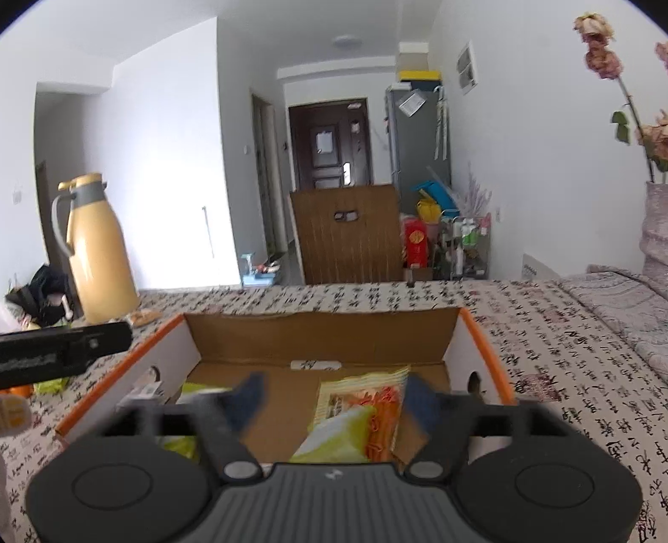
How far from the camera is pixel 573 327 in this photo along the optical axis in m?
0.358

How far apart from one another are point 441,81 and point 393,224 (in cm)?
229.4

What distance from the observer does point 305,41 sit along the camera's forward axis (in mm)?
3004

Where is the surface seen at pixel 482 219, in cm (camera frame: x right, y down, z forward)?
(92.8, -34.3, 182.1)

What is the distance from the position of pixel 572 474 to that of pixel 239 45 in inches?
144.56

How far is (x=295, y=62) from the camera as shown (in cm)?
369.0

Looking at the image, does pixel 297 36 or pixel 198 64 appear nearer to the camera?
pixel 198 64

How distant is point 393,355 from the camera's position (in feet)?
1.078

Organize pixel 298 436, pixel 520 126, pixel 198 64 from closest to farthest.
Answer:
pixel 298 436
pixel 520 126
pixel 198 64

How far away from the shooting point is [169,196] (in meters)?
2.607

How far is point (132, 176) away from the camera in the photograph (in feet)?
8.451

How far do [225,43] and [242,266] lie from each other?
2.229m

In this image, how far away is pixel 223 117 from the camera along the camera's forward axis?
2442 millimetres

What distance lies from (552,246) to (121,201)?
138.61 inches

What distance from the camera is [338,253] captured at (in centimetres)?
111.1

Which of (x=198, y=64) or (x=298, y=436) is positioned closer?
(x=298, y=436)

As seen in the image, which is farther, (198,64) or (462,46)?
(198,64)

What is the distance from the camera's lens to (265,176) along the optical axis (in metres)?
3.650

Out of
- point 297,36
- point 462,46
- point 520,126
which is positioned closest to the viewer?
point 520,126

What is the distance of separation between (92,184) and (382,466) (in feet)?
2.286

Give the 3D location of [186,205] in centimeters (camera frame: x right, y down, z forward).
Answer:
(-133.7, -62.3, 261.8)

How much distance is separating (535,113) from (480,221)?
2.923 feet

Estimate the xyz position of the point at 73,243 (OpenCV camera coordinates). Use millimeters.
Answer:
(-513, -71, 465)
